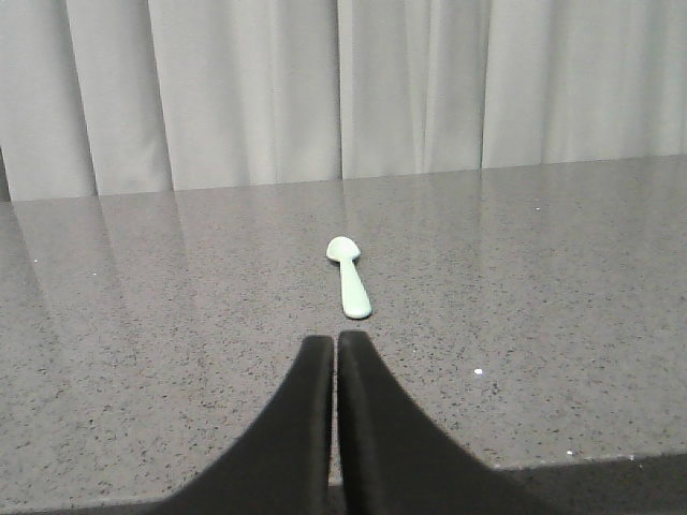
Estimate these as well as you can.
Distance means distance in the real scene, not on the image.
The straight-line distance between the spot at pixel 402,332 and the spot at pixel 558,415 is 12 centimeters.
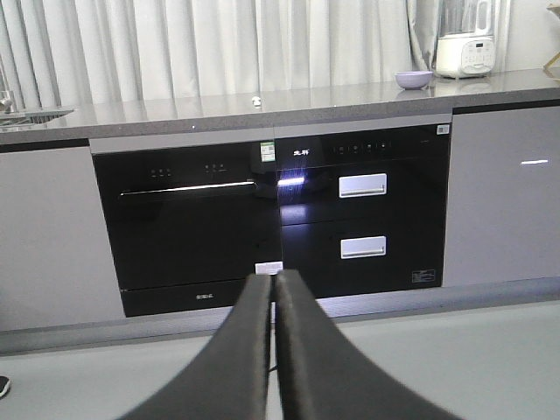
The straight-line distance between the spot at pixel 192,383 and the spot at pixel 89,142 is 144 centimeters.
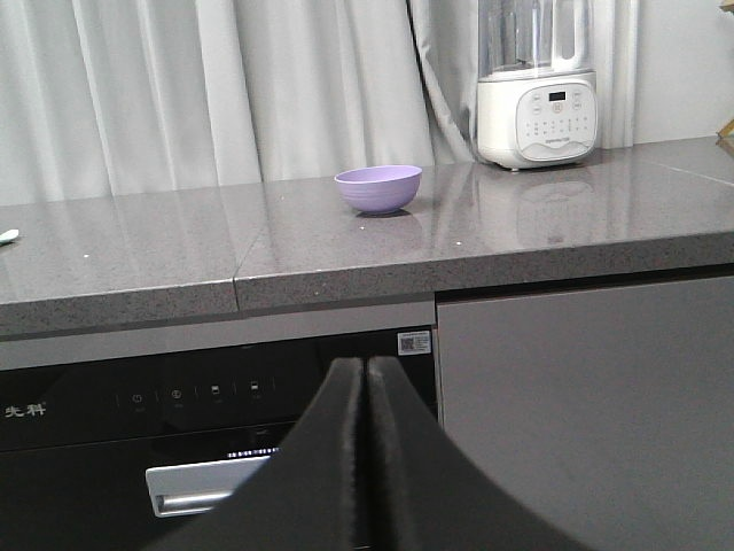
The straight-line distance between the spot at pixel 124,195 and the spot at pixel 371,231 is 72 centimeters.
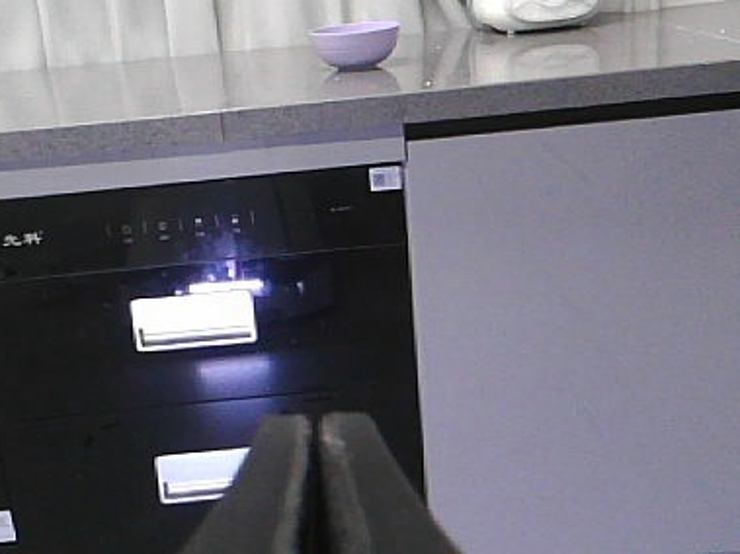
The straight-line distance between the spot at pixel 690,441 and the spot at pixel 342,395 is 49 centimeters.
